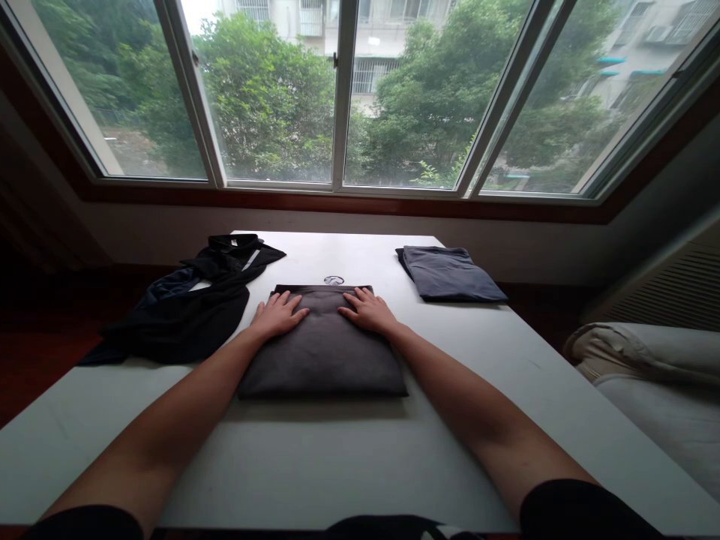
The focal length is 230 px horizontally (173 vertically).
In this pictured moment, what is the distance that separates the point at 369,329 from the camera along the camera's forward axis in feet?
1.584

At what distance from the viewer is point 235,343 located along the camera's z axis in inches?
14.69

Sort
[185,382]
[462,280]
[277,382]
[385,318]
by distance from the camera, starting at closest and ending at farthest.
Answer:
[185,382] → [277,382] → [385,318] → [462,280]

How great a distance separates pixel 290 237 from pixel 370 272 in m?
0.418

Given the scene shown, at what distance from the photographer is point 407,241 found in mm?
1029

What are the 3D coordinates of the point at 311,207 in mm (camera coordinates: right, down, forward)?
(-322, -544, 1510)

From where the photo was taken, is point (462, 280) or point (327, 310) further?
point (462, 280)

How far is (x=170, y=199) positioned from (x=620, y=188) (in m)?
2.667

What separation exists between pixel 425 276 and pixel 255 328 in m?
0.500

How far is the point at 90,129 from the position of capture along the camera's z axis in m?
1.127

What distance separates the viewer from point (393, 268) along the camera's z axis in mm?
809

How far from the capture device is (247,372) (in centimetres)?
37.5

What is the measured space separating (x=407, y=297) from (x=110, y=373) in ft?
2.189

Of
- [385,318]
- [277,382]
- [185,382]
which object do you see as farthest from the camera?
[385,318]

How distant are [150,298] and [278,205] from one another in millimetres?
1124

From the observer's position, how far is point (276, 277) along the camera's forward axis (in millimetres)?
695

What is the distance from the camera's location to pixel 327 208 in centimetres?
152.3

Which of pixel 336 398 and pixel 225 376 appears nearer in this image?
pixel 225 376

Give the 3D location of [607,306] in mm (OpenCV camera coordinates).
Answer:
(1666, 326, 1812)

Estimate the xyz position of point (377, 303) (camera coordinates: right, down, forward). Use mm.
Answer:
(39, 101, 553)

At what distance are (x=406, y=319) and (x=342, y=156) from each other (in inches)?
43.40

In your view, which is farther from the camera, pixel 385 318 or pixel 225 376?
pixel 385 318

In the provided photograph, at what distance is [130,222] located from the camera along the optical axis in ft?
4.695
